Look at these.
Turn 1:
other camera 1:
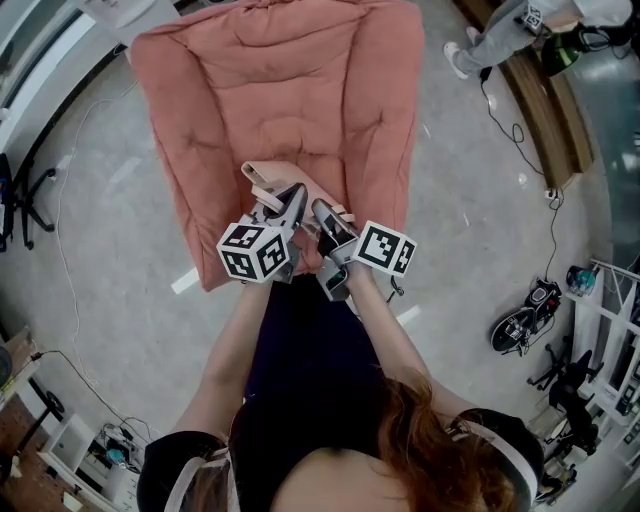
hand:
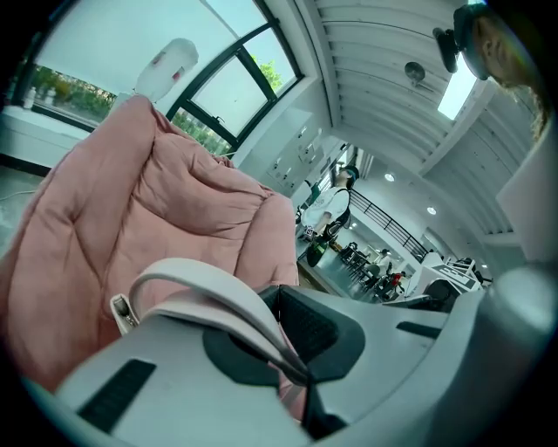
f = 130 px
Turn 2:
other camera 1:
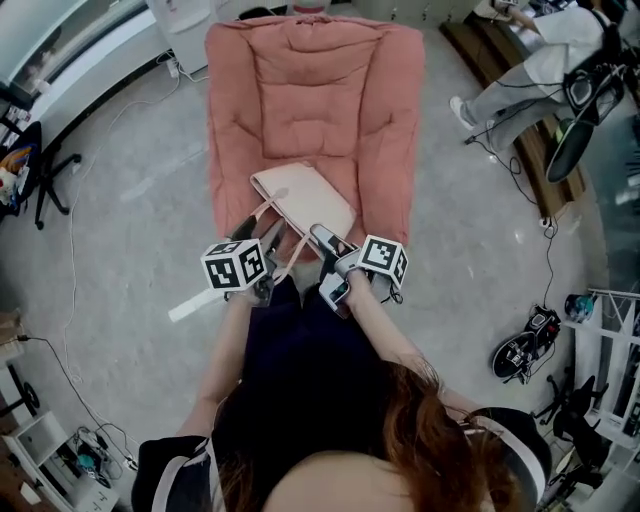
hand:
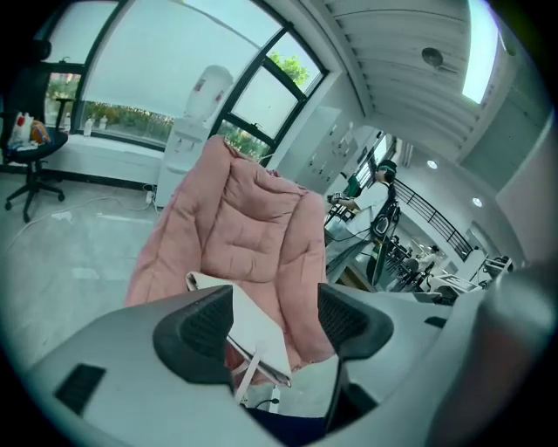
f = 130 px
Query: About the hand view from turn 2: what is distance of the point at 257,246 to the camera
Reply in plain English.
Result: Its depth is about 0.6m.
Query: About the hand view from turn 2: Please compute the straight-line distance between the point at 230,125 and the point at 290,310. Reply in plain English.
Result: It's about 2.0m.
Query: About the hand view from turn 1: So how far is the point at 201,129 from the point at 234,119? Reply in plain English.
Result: I'd say 0.4m.
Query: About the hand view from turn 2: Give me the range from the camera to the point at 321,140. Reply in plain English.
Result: It's roughly 1.5m from the lens.
